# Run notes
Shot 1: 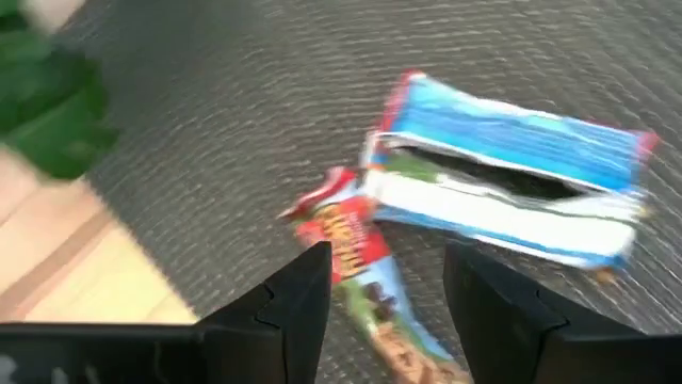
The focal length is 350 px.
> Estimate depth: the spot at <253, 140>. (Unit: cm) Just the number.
17.5
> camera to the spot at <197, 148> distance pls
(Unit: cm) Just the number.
17.6
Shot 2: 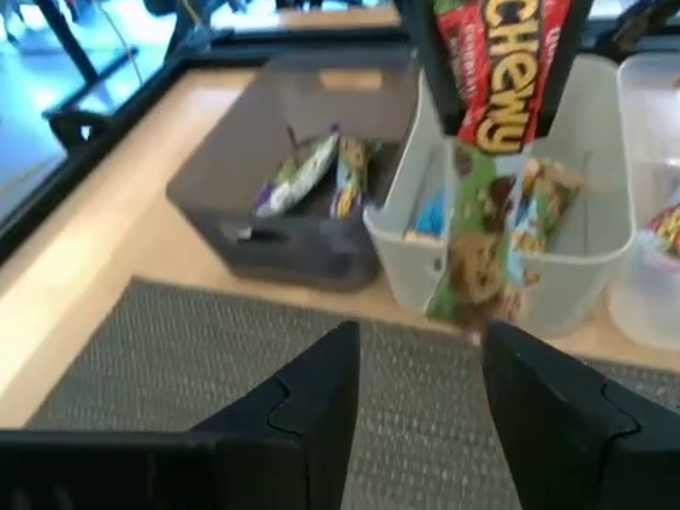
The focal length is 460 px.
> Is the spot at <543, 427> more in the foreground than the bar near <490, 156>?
yes
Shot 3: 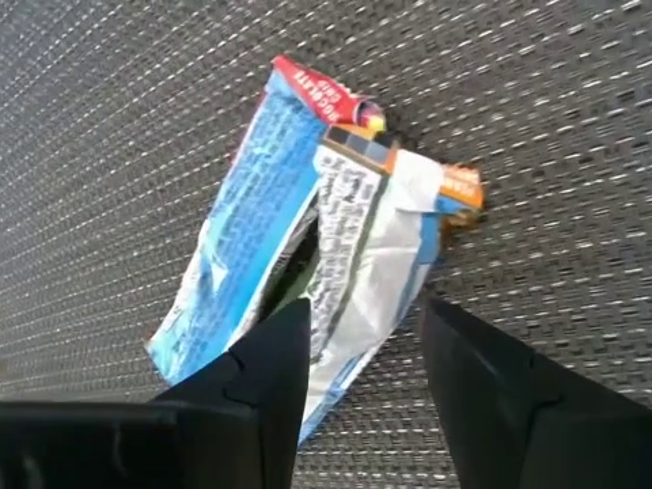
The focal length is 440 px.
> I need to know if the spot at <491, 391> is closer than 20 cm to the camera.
yes
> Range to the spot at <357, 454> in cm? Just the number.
13.9
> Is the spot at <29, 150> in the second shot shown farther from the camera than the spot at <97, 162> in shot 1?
yes
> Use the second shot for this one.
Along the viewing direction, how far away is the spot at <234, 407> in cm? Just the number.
6.5
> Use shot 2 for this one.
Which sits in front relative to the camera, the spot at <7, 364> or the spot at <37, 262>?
spot at <7, 364>
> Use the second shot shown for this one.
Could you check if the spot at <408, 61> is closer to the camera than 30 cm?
no
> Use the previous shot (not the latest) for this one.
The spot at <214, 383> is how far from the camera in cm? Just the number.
29.4
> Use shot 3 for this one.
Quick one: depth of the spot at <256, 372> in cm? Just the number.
6.9
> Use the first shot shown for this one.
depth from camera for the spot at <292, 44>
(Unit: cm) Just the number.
18.2
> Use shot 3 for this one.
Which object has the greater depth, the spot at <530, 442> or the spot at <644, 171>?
spot at <644, 171>
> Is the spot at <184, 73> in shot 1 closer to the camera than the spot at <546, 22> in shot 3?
no
